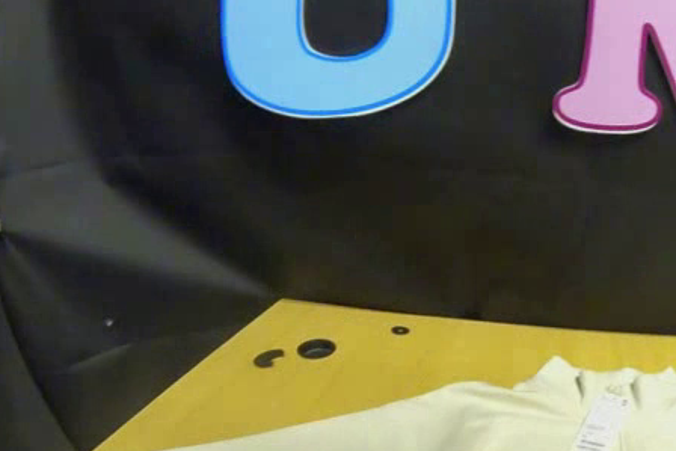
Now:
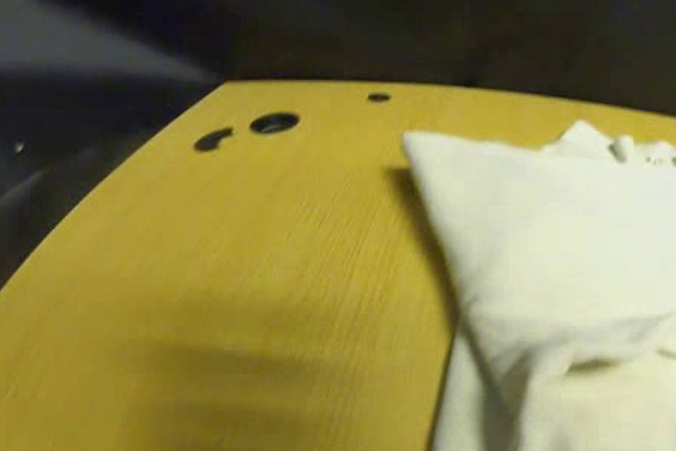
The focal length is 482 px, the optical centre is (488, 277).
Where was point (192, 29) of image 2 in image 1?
[246, 246]
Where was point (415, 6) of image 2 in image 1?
[423, 257]
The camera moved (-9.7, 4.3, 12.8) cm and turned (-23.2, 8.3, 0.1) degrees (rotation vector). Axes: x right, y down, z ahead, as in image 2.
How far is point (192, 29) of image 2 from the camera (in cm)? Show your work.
Same point in image 1: (246, 246)
Lens distortion: too large to triangulate
Depth ≈ 40.8 cm
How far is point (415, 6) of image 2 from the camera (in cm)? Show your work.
Same point in image 1: (423, 257)
Lens distortion: too large to triangulate
Depth ≈ 41.9 cm
